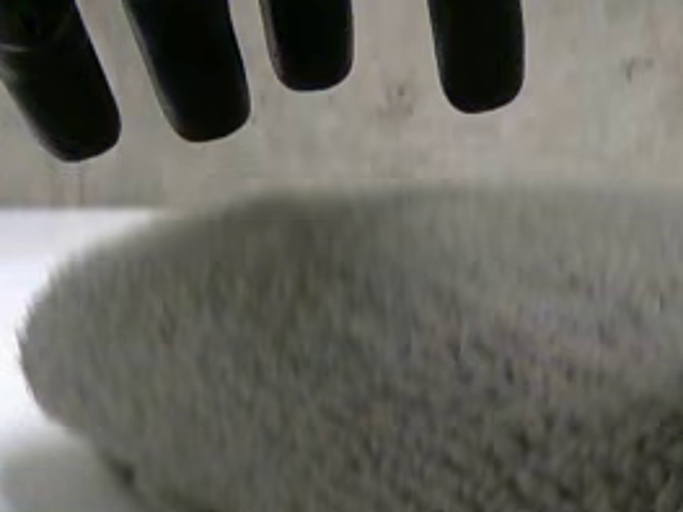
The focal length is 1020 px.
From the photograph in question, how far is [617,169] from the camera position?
2.614 feet

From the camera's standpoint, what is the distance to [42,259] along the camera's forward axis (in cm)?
49.2

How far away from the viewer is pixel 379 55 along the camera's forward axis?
0.69m

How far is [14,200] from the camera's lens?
2.013 ft
